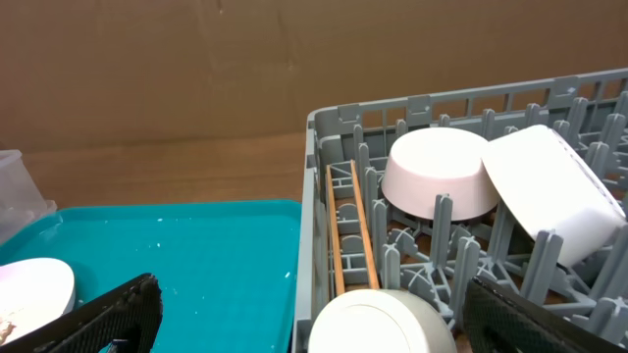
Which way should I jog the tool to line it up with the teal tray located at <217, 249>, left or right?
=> That's left.
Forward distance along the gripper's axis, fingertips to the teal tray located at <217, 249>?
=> 22.7 centimetres along the approach axis.
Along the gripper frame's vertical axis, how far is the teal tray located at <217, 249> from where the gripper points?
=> The up/down offset of the teal tray located at <217, 249> from the tool axis, in the gripper's frame, is 16.0 centimetres down.
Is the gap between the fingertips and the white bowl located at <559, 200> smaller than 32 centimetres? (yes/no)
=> yes
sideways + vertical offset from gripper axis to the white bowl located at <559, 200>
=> It's 16.8 centimetres to the right and 3.3 centimetres down.
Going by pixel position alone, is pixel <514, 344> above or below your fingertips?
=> Pixel <514, 344> appears below the fingertips in the picture.
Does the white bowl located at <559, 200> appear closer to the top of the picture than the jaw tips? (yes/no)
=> Yes.
